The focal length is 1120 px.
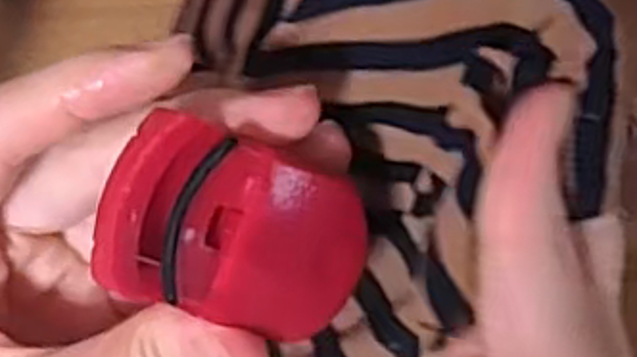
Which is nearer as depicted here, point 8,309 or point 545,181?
point 545,181

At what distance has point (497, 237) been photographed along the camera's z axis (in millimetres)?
222

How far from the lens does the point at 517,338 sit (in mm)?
223

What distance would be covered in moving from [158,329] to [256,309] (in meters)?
0.022

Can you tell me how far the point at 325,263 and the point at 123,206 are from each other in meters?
0.045

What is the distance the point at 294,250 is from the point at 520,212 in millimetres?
44

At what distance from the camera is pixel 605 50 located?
0.742ft

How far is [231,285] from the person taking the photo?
0.218 meters

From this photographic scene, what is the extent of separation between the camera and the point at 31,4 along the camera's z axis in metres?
0.687

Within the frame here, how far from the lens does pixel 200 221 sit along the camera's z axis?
215 mm

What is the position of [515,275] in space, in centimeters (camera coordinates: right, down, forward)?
(3.7, 1.9, 22.2)

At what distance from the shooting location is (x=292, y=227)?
224 millimetres

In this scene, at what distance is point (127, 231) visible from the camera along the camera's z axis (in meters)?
0.209

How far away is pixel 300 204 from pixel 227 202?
0.62 inches

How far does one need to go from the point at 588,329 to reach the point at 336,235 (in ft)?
0.169

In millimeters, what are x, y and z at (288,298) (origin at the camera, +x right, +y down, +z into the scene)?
(-6, 24, 227)

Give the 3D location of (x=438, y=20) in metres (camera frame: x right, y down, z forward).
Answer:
(0.023, -0.031, 0.228)

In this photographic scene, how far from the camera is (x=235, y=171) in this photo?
8.53 inches

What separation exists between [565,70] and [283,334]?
74mm
